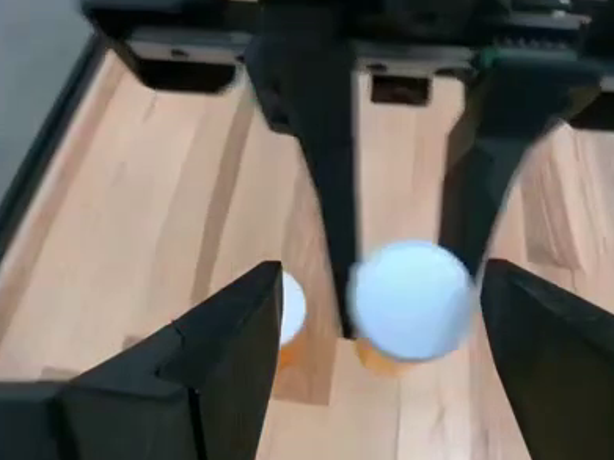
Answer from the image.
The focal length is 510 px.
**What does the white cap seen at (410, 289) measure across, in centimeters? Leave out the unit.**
2.6

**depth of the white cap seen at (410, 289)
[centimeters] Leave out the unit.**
10.9

